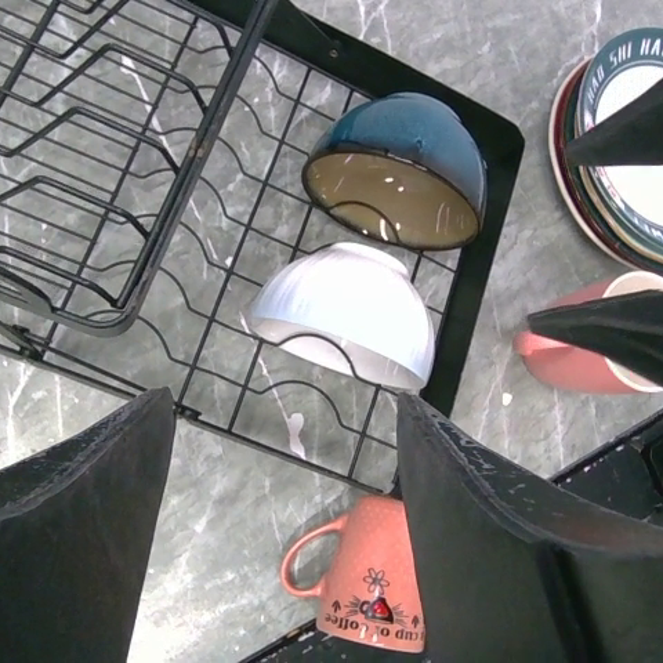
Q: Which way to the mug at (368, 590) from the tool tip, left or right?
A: right
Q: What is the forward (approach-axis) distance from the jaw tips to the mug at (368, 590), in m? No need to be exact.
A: 0.03
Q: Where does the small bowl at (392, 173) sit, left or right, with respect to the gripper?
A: right
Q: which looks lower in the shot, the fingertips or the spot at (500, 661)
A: the spot at (500, 661)
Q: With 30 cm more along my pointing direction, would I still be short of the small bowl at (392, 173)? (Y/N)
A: N
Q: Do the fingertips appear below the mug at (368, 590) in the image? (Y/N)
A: N
